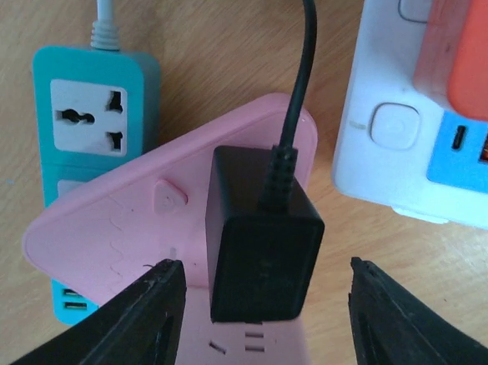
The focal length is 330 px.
1. If the photo were rotated 180 degrees, would the black plug at (265, 241) be to the right or left of the teal strip at (91, 123)?
Left
2. Would the pink power strip at (125, 223) need a longer hook than the black plug at (265, 241) to pull it in to the camera?
Yes
3. Imagine looking back at the camera from the far side of the scene. Would the black plug at (265, 241) be on your right or left compared to the pink power strip at (125, 223)?
Left
4. If y grows downward from the top of the photo, does the black plug at (265, 241) have a smaller y than the teal strip at (91, 123)?
No
5. Which side should I shove the teal strip at (91, 123) from, left or right, so it slides out of the frame across the more distant side edge?
Left
